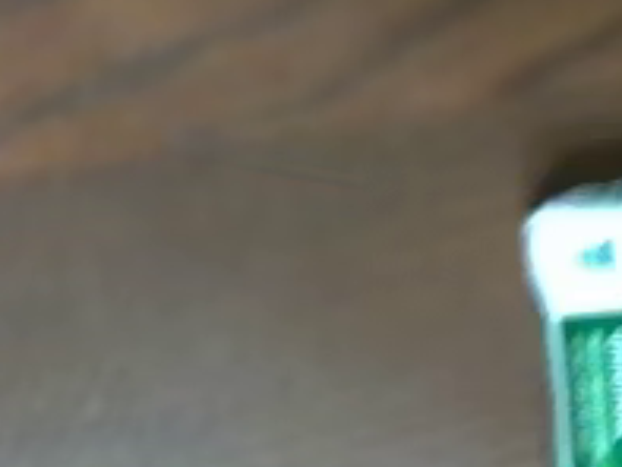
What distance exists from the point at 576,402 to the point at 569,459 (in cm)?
1.3

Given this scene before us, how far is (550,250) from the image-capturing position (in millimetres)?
220

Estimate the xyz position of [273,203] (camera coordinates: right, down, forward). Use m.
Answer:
(-0.008, -0.007, 0.252)

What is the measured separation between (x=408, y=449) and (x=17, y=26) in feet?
0.434

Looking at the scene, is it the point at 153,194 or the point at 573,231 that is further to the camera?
the point at 153,194

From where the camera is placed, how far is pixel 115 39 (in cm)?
25.6

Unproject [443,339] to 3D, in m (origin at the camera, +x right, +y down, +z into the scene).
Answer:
(0.032, 0.026, 0.248)

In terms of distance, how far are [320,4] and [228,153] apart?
0.041 meters

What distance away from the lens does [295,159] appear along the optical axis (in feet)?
0.825

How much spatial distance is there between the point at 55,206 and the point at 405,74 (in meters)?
0.086

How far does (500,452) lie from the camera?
24.6cm

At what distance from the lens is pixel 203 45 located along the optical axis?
0.832 ft

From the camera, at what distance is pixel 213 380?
254 millimetres

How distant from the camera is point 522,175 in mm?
246

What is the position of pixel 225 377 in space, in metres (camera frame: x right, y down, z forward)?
(-0.019, 0.034, 0.253)

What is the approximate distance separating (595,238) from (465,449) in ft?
0.214

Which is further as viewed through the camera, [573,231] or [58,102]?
[58,102]

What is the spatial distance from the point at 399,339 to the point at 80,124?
0.088 m

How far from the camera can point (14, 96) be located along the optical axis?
0.258m

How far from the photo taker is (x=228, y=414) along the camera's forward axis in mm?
253
